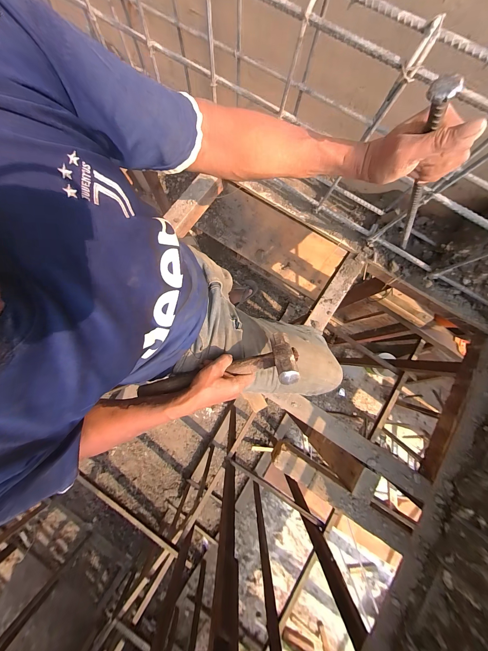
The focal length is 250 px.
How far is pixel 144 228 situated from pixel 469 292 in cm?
72.8

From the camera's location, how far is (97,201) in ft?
0.680

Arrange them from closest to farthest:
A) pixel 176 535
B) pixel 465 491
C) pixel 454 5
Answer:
pixel 454 5
pixel 465 491
pixel 176 535

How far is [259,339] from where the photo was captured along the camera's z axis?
0.536m

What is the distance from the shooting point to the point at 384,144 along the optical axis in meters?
0.267

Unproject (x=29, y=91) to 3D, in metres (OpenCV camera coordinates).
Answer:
(-0.144, -0.158, 0.148)

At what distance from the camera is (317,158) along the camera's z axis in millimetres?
308

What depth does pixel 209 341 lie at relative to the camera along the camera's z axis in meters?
0.498

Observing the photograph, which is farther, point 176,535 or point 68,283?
point 176,535

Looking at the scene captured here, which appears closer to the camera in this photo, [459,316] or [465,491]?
[465,491]

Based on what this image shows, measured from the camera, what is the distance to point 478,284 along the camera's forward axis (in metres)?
0.577

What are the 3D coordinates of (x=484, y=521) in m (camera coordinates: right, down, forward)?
(0.449, 0.360, 0.507)

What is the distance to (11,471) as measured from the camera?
0.209 metres

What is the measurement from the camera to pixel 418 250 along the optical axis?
2.084 feet

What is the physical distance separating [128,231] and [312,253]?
167.1 cm

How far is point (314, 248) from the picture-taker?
173.7cm

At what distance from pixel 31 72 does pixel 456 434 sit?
91.8 cm

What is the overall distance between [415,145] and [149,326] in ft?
1.186

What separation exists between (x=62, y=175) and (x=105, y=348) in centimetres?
15.3

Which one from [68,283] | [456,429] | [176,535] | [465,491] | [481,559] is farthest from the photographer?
[176,535]

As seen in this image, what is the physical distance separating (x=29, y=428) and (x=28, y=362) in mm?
79

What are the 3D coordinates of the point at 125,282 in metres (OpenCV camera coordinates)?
(-0.127, -0.049, 0.257)

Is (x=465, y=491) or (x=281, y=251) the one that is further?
(x=281, y=251)
